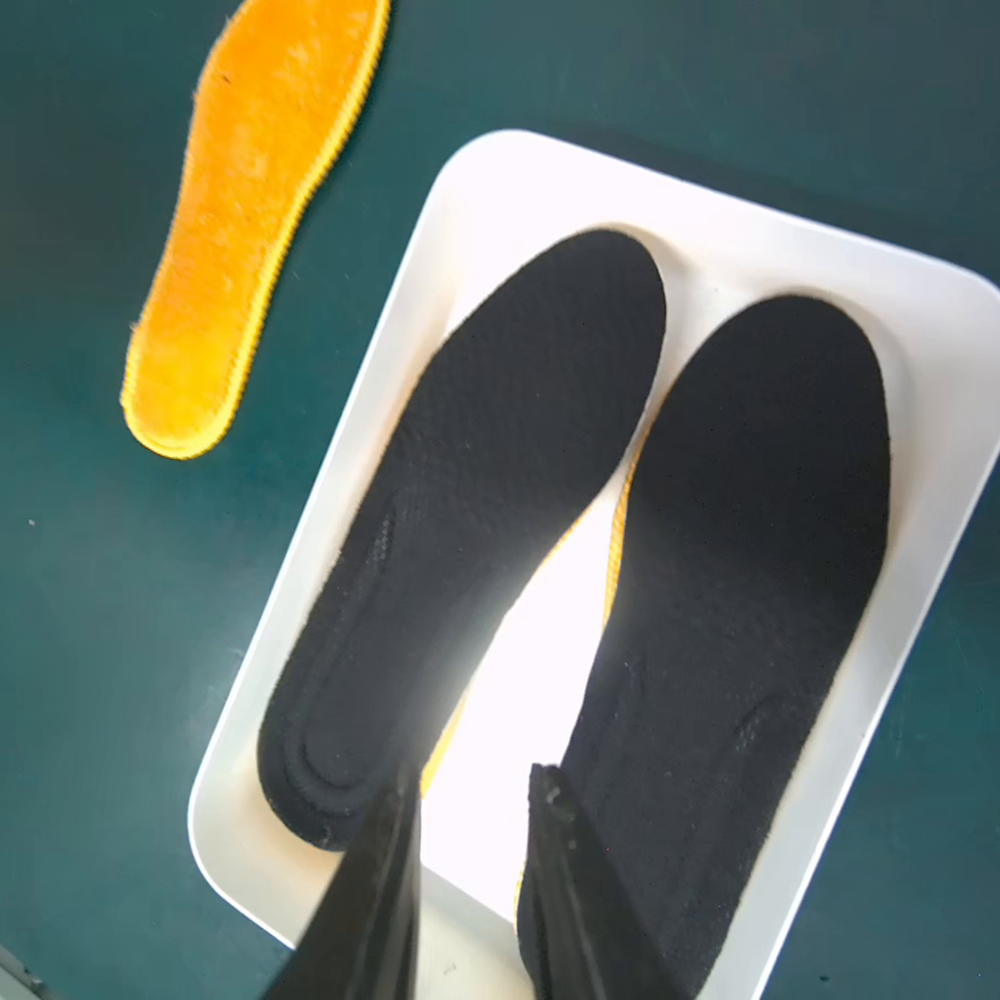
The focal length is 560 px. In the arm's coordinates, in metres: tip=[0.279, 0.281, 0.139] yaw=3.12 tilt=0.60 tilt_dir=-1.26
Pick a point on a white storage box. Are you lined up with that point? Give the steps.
White storage box: pixel (957, 347)
Spot straight below the gripper: (535, 668)
Error right in the picture: about 0.135 m
Error up in the picture: about 0.102 m
Picture right, in the arm's axes = (cos(yaw), sin(yaw)) = (cos(3.12), sin(3.12)) = (-1.000, 0.022)
Picture up, in the arm's axes = (-sin(yaw), cos(yaw)) = (-0.022, -1.000)
Move = error right * picture right + error up * picture up = 0.135 * (-1.000, 0.022) + 0.102 * (-0.022, -1.000) = (-0.137, -0.099) m
New position = tip + move = (0.279, 0.281) + (-0.137, -0.099) = (0.142, 0.182) m
Distance to move = sqrt((-0.137)^2 + (-0.099)^2) = 0.169 m
Lined up (within 0.02 m)? 0.169 >= 0.02, so no
